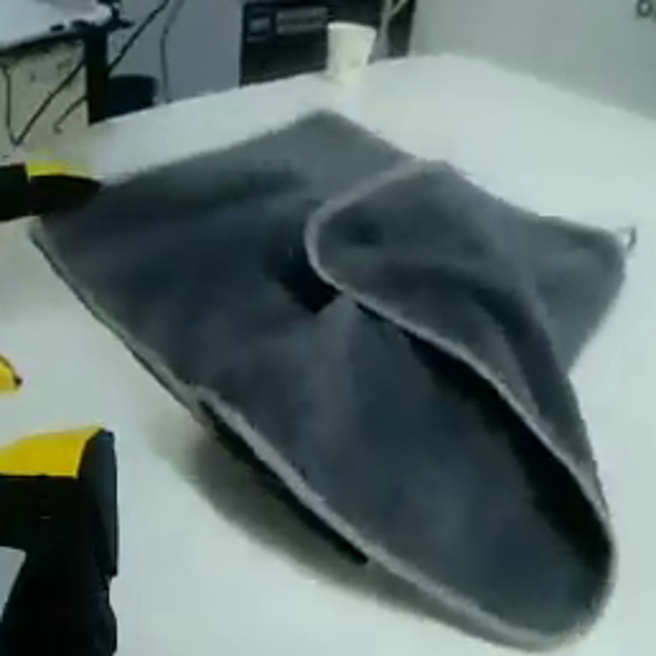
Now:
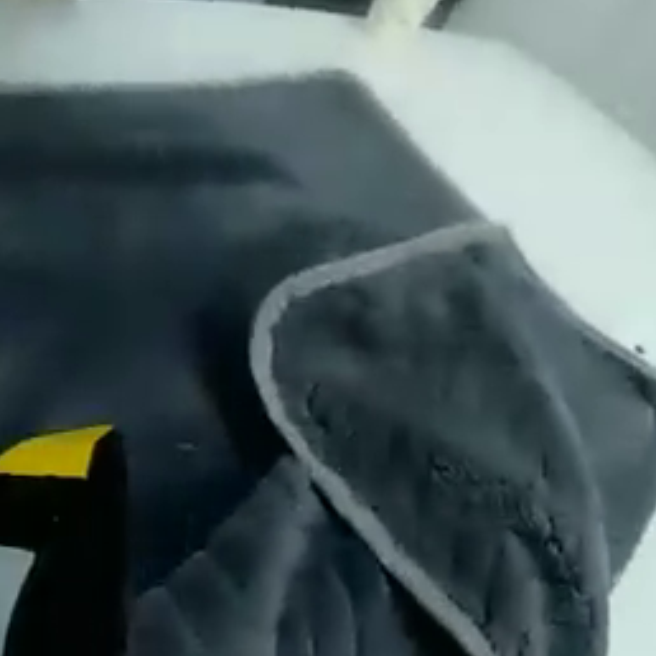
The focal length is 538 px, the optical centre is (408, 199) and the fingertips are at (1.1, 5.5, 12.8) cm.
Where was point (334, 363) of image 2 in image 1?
[355, 250]
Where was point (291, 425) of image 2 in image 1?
[337, 281]
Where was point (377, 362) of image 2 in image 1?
[380, 244]
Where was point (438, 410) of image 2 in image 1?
[419, 256]
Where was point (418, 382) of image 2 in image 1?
[407, 246]
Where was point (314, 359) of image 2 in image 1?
[343, 251]
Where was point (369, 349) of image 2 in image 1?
[375, 240]
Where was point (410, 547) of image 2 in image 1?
[416, 319]
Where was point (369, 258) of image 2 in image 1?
[357, 189]
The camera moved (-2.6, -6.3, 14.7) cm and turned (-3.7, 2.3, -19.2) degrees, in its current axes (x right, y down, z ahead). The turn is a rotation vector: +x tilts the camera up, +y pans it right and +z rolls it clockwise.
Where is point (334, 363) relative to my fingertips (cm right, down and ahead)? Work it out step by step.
In image 1: (355, 250)
Lens distortion: small
With the camera's turn undone = (355, 250) rotated by (3.7, -2.3, 19.2) degrees = (326, 192)
Disparity in y = 192 - 363 = -171 px
Pixels from centre = 192 - 199 = -7 px
Depth = (focal length × move down - pixels from centre × move ahead) / disparity = (538 × (-6.3) - (-7) × 14.7) / (-171) = (-3389.4 - (-102.9)) / (-171) = -3286.5 / (-171) = 19.2 cm
Right of the camera ≈ -2.7 cm
Down from the camera ≈ 6.1 cm
Offset = (right, down, depth) - fingertips = (-2.7, 6.1, 19.2) - (1.1, 5.5, 12.8) = (-3.8, 0.6, 6.4) cm
Between the fingers? no
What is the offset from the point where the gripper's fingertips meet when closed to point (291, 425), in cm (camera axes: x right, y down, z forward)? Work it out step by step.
In image 1: (337, 281)
Lens distortion: too large to triangulate
Depth by eye ≈ 16.2 cm
Right of the camera ≈ -3.8 cm
Down from the camera ≈ 7.4 cm
Offset = (right, down, depth) - fingertips = (-3.8, 7.4, 16.2) - (1.1, 5.5, 12.8) = (-4.9, 1.9, 3.4) cm
Between the fingers? no
